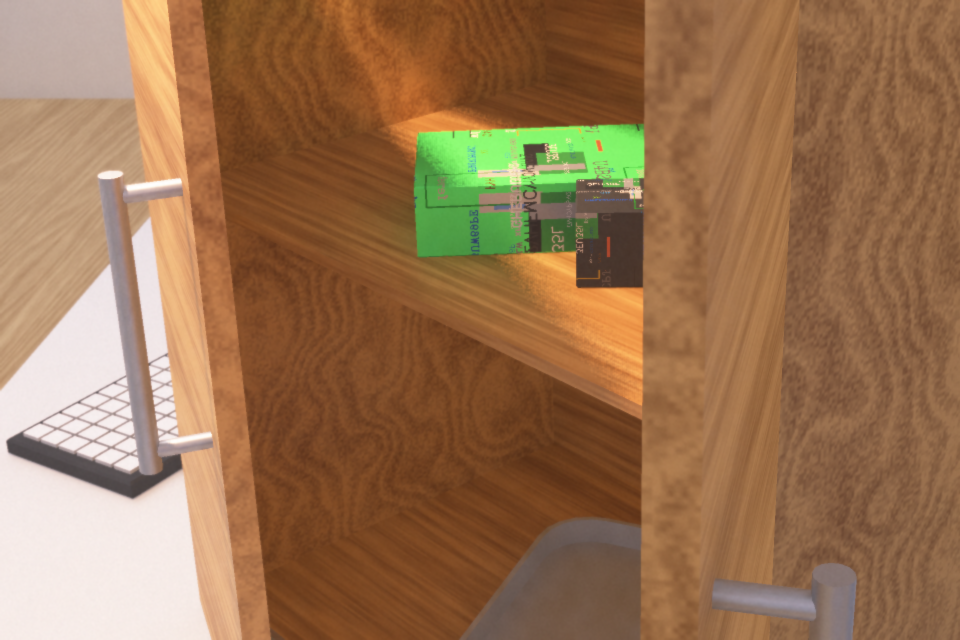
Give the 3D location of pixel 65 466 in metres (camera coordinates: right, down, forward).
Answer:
(-0.300, 0.106, 1.166)

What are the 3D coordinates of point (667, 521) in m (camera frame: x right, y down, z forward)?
(0.044, 0.047, 0.377)

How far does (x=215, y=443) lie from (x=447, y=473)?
0.375m

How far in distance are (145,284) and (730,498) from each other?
44.13 inches

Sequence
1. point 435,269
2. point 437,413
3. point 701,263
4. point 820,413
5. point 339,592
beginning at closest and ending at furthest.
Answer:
point 701,263 < point 820,413 < point 435,269 < point 339,592 < point 437,413

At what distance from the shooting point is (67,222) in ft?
11.960

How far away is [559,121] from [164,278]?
0.263 metres

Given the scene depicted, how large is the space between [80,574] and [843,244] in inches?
24.85

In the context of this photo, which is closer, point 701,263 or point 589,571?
point 701,263

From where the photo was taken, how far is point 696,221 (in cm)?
34.4

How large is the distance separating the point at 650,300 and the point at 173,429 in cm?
88.8

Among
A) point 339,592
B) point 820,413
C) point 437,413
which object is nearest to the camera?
point 820,413

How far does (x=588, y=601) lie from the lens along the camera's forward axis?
0.987 m

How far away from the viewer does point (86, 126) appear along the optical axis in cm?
430.2

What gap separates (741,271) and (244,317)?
0.582 meters

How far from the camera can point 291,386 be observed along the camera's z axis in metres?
1.001

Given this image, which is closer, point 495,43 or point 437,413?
point 495,43

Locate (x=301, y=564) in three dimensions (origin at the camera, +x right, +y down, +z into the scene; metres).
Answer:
(-0.116, 0.158, 1.041)

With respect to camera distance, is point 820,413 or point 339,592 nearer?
point 820,413

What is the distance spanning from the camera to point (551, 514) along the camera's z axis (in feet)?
3.563

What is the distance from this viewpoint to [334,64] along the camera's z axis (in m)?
0.948

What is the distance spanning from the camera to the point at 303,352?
0.999 m

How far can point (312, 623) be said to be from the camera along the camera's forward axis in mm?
981
